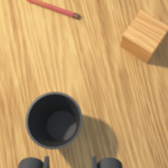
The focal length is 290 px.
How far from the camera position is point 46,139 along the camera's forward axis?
0.419 m

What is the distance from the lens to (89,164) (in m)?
0.446

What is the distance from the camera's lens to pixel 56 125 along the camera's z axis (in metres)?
0.457

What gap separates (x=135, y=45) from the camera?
439mm

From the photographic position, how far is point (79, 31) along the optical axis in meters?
0.496

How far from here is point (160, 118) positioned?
45.5cm

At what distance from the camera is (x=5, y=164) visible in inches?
17.80

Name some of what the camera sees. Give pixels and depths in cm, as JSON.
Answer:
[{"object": "cube", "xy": [144, 36], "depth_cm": 43.3}, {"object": "cup", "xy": [53, 120], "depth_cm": 45.9}, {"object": "pencil", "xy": [52, 7], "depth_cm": 49.9}]
